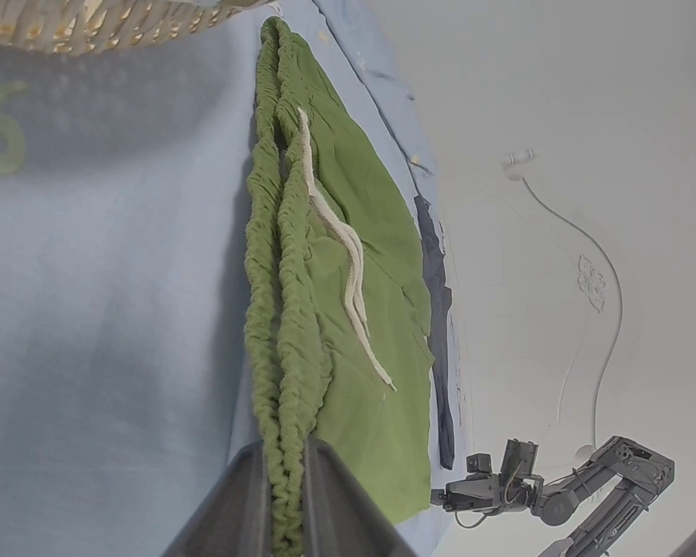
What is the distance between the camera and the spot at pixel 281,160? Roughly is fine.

6 inches.

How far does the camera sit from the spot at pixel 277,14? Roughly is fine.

11 inches.

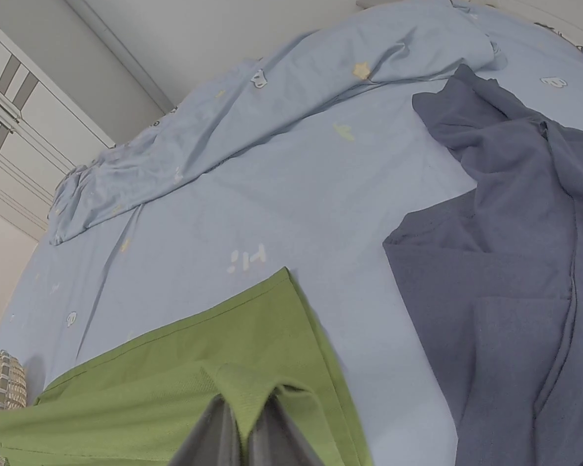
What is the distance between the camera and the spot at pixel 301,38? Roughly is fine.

20 inches.

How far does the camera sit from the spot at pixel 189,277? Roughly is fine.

12 inches.

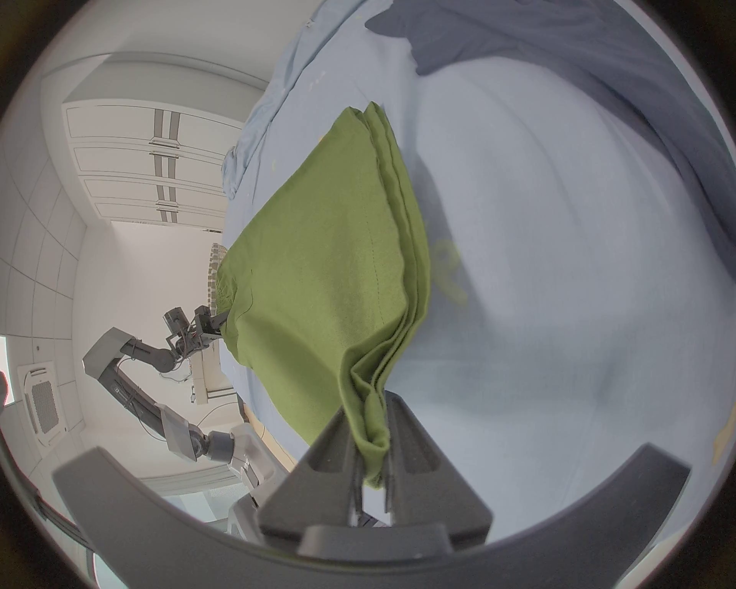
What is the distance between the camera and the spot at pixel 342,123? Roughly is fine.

6 inches.

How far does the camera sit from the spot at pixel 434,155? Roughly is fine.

4 inches.

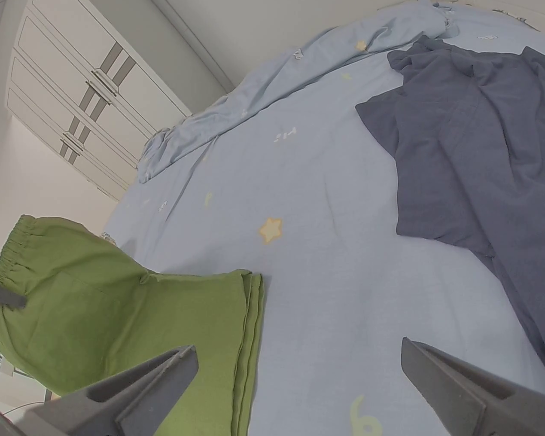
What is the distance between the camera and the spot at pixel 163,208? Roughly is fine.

23 inches.

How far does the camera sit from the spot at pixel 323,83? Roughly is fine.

20 inches.

